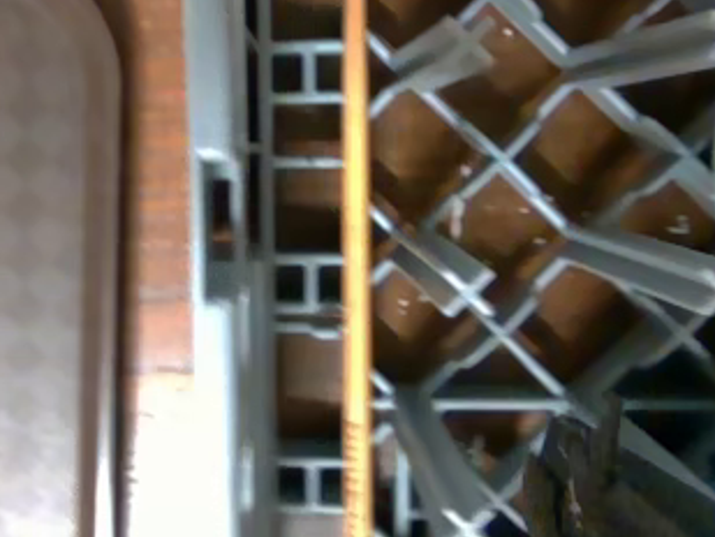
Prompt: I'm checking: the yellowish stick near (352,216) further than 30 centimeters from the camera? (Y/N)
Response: N

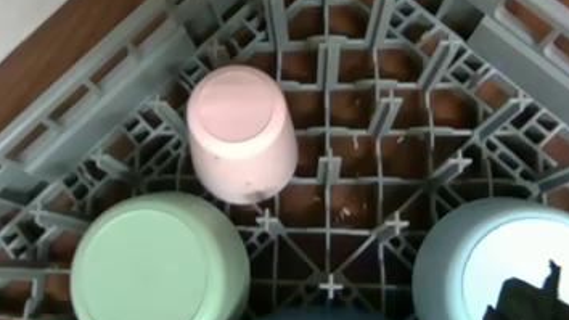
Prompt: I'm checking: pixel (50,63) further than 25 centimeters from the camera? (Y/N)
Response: Y

